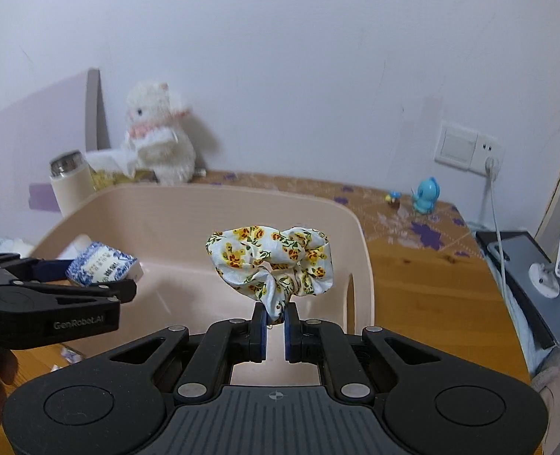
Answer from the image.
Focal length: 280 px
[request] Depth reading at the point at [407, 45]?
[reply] 40.1 centimetres from the camera.
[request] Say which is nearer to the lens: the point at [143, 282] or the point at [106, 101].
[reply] The point at [143, 282].
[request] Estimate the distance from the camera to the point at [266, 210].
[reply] Close to 28.5 centimetres.
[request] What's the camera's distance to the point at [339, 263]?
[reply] The depth is 26.8 centimetres.
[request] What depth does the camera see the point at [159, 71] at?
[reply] Somewhere near 50.4 centimetres.
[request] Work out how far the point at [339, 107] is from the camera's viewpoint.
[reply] Somewhere near 50.1 centimetres.
